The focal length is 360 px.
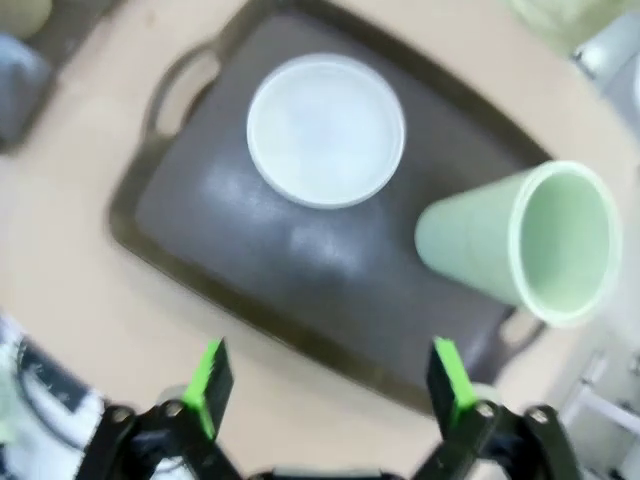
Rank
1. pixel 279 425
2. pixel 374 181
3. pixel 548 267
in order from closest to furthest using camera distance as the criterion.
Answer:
pixel 548 267 → pixel 374 181 → pixel 279 425

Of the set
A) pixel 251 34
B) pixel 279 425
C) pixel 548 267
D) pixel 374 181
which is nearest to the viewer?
pixel 548 267

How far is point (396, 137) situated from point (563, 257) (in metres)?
0.149

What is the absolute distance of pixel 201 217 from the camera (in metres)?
0.298

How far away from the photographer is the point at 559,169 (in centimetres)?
16.0

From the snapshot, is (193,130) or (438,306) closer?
(193,130)

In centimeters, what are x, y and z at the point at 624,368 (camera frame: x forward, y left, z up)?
(139.5, -165.2, -64.3)

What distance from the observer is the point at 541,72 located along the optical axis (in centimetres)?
32.9

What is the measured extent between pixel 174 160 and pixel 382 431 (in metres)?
0.327

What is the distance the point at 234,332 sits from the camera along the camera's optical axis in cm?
31.2

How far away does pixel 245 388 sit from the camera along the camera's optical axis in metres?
0.317

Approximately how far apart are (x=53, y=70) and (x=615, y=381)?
235.1 centimetres

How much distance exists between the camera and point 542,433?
0.078 m

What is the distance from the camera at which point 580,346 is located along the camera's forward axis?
1339 millimetres

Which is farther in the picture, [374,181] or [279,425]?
[279,425]

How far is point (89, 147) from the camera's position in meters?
0.285

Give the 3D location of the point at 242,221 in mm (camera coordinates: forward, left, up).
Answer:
(301, 67, 24)

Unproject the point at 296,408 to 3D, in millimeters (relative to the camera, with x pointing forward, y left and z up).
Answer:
(323, 24, -151)

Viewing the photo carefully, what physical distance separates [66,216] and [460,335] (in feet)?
1.314

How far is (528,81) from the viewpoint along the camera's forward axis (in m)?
0.327

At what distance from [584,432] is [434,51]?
79.98 inches

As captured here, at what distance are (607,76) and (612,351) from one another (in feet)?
4.514

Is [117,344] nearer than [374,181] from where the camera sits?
No
